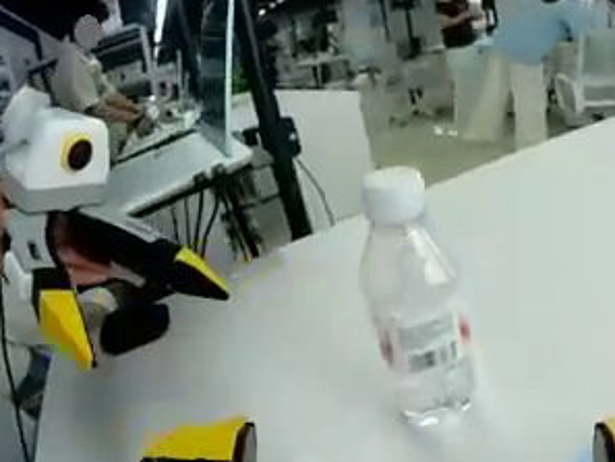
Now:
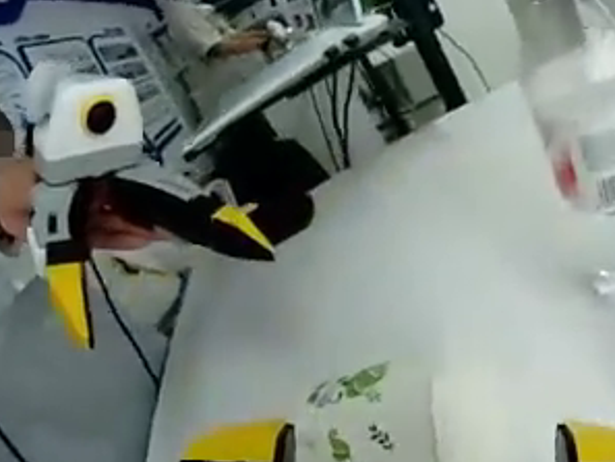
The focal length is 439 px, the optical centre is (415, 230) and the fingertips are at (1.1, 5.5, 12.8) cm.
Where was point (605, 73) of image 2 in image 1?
[423, 283]
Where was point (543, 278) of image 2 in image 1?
[367, 411]
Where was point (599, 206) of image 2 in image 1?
[410, 370]
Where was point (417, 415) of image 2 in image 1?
out of view
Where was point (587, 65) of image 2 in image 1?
[410, 275]
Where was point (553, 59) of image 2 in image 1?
[386, 265]
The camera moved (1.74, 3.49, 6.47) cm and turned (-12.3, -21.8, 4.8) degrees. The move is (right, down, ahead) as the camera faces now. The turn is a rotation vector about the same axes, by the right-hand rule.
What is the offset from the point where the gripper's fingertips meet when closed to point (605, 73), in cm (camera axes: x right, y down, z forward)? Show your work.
Same point in image 1: (423, 283)
Lens distortion: too large to triangulate
Estimated depth: about 14.3 cm
Right of the camera: about 7.0 cm
Down from the camera: about -5.8 cm
Offset = (right, down, depth) - fingertips = (7.0, -5.8, 14.3) - (1.1, 5.5, 12.8) = (5.9, -11.3, 1.5) cm
Is that point where the fingertips would close? no
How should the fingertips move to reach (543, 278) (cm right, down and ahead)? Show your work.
Same point in image 1: (367, 411)
Lens distortion: too large to triangulate
Estimated depth: about 25.0 cm
Right of the camera: about 7.5 cm
Down from the camera: about 2.8 cm
Offset = (right, down, depth) - fingertips = (7.5, 2.8, 25.0) - (1.1, 5.5, 12.8) = (6.4, -2.7, 12.2) cm
Is that point where the fingertips would close? no
